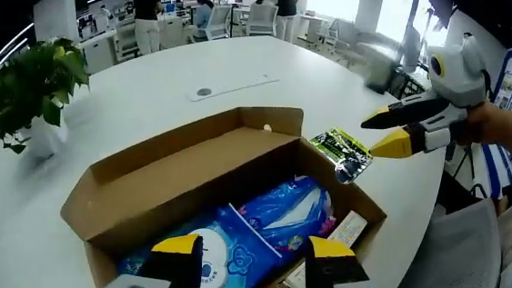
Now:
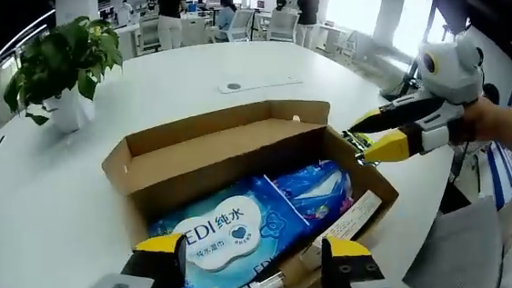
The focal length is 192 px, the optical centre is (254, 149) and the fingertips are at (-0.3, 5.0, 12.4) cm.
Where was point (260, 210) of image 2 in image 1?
[226, 243]
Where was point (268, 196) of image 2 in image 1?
[234, 228]
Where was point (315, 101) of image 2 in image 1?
[286, 108]
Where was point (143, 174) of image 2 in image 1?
[106, 212]
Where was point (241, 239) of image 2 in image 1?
[206, 277]
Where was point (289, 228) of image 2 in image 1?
[258, 263]
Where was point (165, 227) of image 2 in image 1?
[134, 263]
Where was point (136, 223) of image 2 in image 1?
[102, 266]
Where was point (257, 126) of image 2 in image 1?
[225, 140]
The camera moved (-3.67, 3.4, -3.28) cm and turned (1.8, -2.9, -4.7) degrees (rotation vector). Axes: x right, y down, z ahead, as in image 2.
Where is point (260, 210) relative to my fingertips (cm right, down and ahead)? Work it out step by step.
Match in image 1: (226, 243)
Lens distortion: too large to triangulate
Estimated depth: about 22.1 cm
Right of the camera: about 0.7 cm
Down from the camera: about 7.3 cm
Offset = (right, down, depth) - fingertips = (0.7, 7.3, 22.1) - (-0.3, 5.0, 12.4) = (1.0, 2.3, 9.7) cm
Between the fingers? no
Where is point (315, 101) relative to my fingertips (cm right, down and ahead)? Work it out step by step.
Match in image 1: (286, 108)
Lens distortion: too large to triangulate
Estimated depth: about 30.6 cm
Right of the camera: about 10.3 cm
Down from the camera: about -8.2 cm
Offset = (right, down, depth) - fingertips = (10.3, -8.2, 30.6) - (-0.3, 5.0, 12.4) = (10.6, -13.2, 18.2) cm
Between the fingers? no
